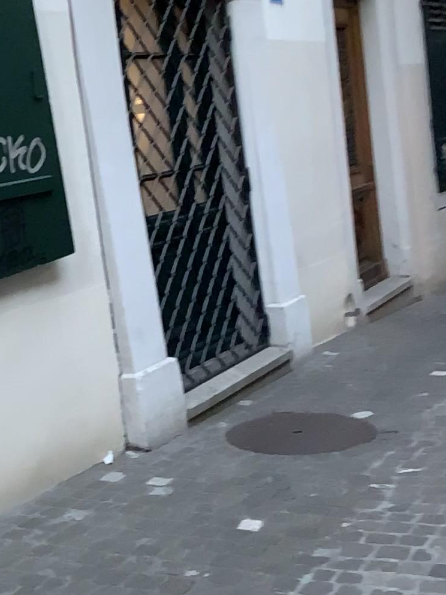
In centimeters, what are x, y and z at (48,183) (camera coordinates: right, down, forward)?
(-73, -48, 396)

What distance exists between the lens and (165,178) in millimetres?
4871

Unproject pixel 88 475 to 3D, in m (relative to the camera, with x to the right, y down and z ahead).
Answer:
(-0.59, 0.78, 4.20)

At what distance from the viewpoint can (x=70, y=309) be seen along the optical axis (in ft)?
13.9

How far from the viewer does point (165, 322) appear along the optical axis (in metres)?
4.83

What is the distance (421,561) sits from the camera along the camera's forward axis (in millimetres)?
3098

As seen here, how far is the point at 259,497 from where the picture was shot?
3.81m

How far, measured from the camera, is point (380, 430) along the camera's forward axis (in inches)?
180

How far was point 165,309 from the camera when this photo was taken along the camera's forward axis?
483 centimetres

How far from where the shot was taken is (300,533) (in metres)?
3.42

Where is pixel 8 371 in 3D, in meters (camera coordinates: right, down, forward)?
(-0.87, 0.30, 3.87)

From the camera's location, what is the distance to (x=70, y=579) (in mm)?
3159
